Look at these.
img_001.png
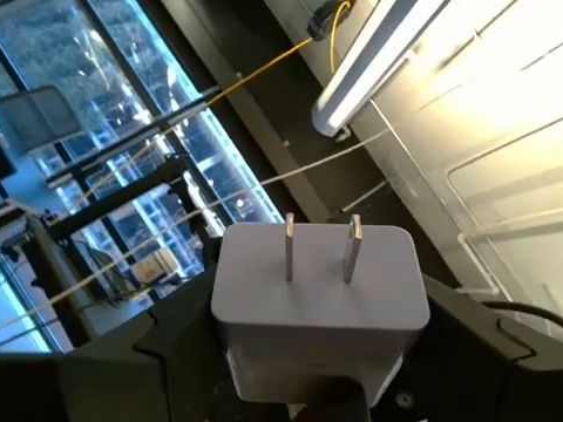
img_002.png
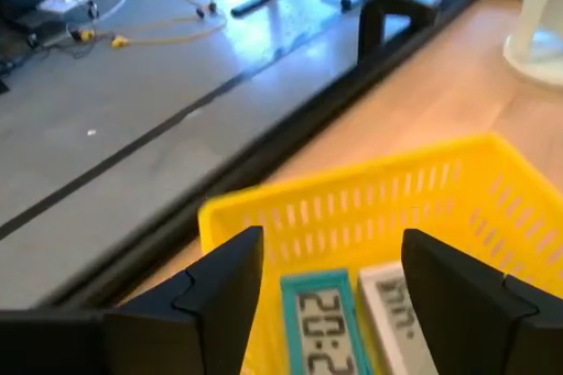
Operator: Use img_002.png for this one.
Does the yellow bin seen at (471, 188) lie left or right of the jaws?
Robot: right
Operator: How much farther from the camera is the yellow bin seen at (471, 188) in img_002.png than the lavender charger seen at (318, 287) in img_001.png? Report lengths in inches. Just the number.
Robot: 4.4
